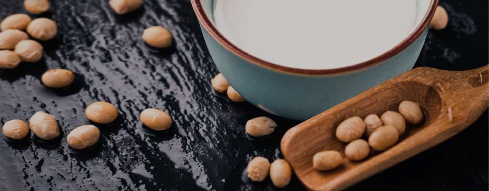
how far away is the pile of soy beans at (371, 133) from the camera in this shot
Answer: Looks like 25.6 cm.
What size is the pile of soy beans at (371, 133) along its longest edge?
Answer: I'd guess 3.2 cm.
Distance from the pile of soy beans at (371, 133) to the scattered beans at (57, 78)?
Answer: They're about 9.9 cm apart.
